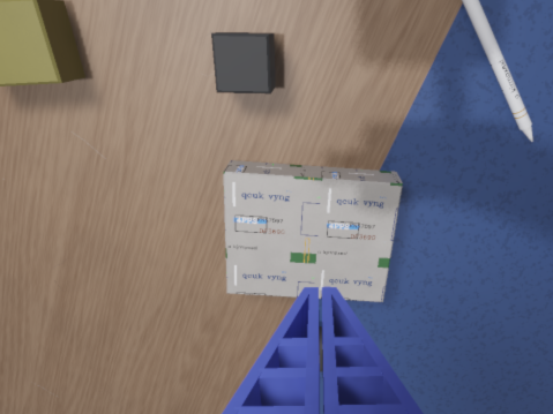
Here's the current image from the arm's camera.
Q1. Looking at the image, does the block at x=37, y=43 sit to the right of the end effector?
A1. No

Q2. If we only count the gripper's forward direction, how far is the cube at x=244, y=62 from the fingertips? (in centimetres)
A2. 13.8 cm

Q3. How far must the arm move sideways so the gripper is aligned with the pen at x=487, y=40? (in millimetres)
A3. Right: 94 mm

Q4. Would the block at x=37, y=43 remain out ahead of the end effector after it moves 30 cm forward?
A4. No

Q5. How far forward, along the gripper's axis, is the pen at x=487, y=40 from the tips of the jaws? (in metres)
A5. 0.159 m

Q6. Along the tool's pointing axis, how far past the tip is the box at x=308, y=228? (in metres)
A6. 0.146 m

